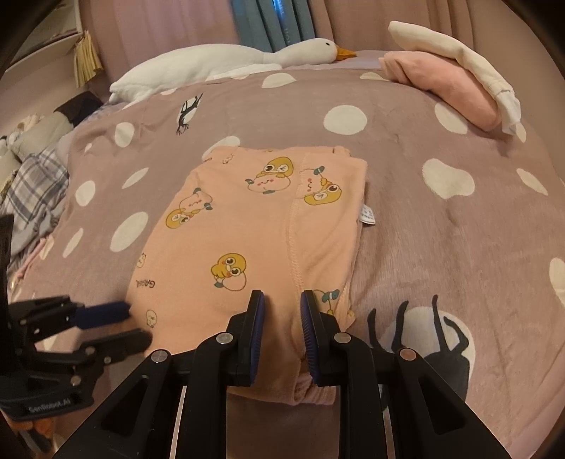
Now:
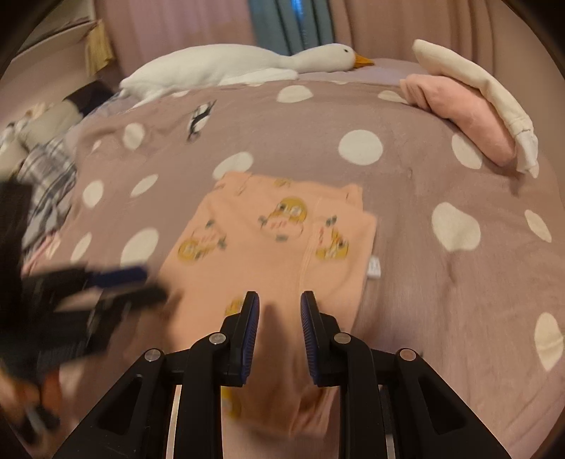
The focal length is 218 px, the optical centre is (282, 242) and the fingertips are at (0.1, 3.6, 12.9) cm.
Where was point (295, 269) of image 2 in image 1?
[284, 217]
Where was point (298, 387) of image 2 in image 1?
[295, 348]
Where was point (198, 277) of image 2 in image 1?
[185, 238]
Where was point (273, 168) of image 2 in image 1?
[260, 144]
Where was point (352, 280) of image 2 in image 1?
[347, 221]
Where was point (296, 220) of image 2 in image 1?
[283, 175]
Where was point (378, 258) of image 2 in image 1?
[371, 208]
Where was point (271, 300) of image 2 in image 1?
[260, 250]
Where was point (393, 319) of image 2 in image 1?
[396, 262]
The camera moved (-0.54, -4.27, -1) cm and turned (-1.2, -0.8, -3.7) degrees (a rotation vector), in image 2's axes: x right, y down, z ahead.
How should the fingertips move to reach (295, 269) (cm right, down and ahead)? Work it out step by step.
In image 1: (284, 217)
Lens distortion: small
Without the rotation = (284, 217) rotated by (1.2, 0.8, 3.7) degrees = (289, 213)
Disparity in y = 213 - 269 = -56 px
Pixels from centre = 213 - 242 = -29 px
Depth = (focal length × move down - pixels from centre × move ahead) / disparity = (218 × (-4.27) - (-29) × (-1)) / (-56) = (-930.86 - 29) / (-56) = -959.86 / (-56) = 17.1 cm
Right of the camera = (x - centre x) × depth / focal length = (295 - 282) × 17.1 / 218 = 1.0 cm
Down from the camera = (y - centre y) × depth / focal length = (269 - 242) × 17.1 / 218 = 2.1 cm
Offset = (right, down, depth) - fingertips = (1.0, 2.1, 17.1) - (0.1, 3.6, 12.9) = (0.9, -1.5, 4.2) cm
Would the fingertips close on that exact spot? no
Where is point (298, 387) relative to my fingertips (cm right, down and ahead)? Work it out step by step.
In image 1: (295, 348)
Lens distortion: too large to triangulate
Depth by eye ≈ 11.0 cm
Right of the camera ≈ 1.0 cm
Down from the camera ≈ 8.7 cm
Offset = (right, down, depth) - fingertips = (1.0, 8.7, 11.0) - (0.1, 3.6, 12.9) = (0.9, 5.1, -1.9) cm
Would the fingertips close on that exact spot? no
